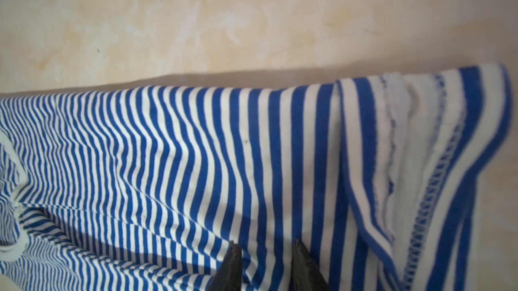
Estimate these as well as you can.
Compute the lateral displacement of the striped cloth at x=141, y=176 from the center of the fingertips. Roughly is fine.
0.08 m to the left.
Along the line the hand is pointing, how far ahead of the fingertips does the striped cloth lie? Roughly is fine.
Around 0.04 m.
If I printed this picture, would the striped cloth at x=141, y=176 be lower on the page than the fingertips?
No.
